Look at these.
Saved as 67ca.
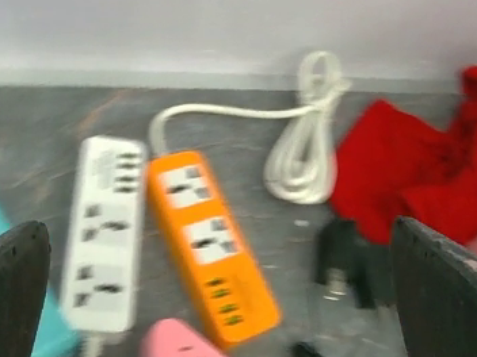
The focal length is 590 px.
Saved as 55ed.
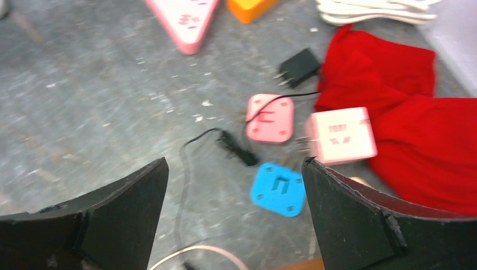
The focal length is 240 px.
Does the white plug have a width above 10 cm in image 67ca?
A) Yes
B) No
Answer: B)
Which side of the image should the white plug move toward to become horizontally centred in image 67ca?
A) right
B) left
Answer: A)
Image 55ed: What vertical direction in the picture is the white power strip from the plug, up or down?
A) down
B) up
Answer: B)
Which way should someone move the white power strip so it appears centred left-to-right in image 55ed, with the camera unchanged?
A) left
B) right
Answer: A)
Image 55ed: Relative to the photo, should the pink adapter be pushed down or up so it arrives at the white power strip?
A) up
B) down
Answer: A)
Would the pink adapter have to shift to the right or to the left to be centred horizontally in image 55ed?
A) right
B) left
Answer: B)
